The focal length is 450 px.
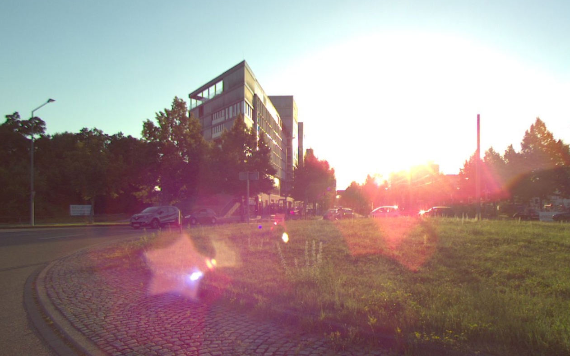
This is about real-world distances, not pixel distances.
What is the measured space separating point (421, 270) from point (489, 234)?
7872mm

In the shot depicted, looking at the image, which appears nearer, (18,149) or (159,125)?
(159,125)

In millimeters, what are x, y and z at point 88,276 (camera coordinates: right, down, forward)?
(-3842, 1879, 8922)

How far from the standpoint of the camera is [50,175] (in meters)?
64.9

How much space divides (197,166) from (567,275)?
42.1 metres

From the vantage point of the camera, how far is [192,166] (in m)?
46.7

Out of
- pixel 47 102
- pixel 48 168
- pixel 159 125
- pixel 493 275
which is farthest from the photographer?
pixel 48 168

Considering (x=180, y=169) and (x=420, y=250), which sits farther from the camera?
(x=180, y=169)

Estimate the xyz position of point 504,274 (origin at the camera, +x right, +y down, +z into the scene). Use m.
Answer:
(3.61, 1.53, 7.18)

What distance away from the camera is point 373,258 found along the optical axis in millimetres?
9446

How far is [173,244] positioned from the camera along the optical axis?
549 inches

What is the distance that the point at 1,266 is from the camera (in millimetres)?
11469

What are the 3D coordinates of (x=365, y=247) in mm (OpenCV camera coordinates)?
(2103, 1767, 11518)

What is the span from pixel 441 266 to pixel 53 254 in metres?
12.0

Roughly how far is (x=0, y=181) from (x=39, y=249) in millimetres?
41578

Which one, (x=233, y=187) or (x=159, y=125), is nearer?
(x=159, y=125)

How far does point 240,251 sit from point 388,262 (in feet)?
13.2

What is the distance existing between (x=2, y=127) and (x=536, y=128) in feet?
265

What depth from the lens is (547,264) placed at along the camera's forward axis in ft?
26.8

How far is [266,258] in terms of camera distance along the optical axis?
32.7 ft

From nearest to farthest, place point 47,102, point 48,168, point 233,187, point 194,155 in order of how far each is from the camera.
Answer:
point 47,102 → point 194,155 → point 233,187 → point 48,168

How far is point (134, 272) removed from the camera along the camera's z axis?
30.4 ft

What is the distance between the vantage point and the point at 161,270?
28.5 feet
